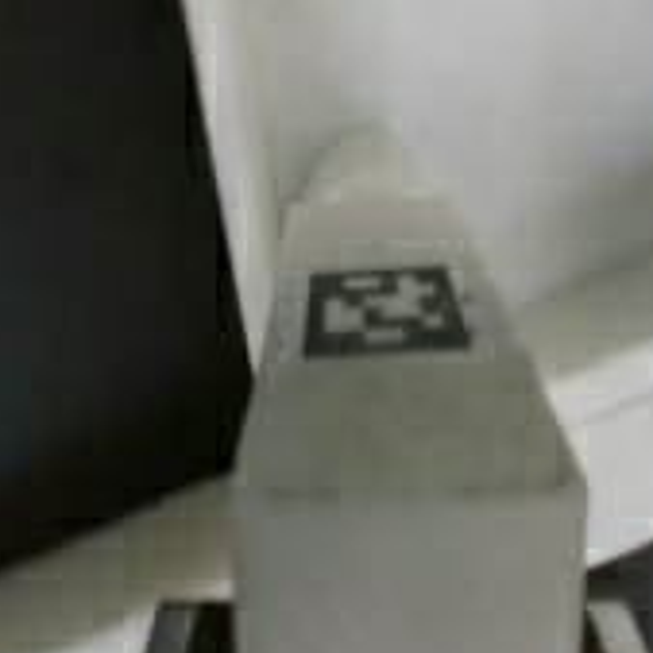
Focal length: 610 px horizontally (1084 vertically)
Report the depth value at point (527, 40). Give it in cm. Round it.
Maybe 14 cm.

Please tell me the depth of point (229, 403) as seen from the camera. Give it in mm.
Approximately 159 mm.

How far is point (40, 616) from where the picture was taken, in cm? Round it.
Maybe 15 cm.

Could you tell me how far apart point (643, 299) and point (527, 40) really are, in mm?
It comes to 42 mm.

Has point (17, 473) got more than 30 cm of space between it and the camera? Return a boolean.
False

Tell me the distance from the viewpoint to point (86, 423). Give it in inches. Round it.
The depth is 6 in.

